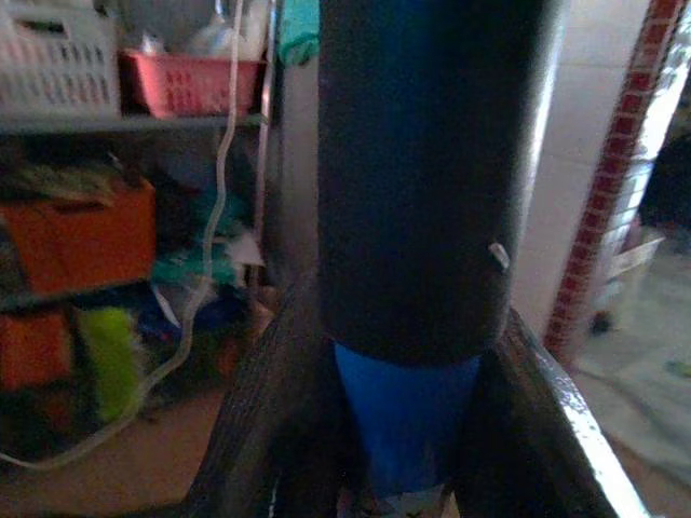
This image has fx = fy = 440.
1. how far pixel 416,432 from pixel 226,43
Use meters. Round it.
Roughly 1.03 meters in a straight line.
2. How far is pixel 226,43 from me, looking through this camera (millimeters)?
The camera is 942 millimeters from pixel 226,43.
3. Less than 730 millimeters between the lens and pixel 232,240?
No.
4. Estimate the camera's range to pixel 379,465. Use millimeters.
I'd say 66 millimeters.
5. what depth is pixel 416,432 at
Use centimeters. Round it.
The camera is 6 centimeters from pixel 416,432.
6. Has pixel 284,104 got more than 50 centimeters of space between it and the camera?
Yes.
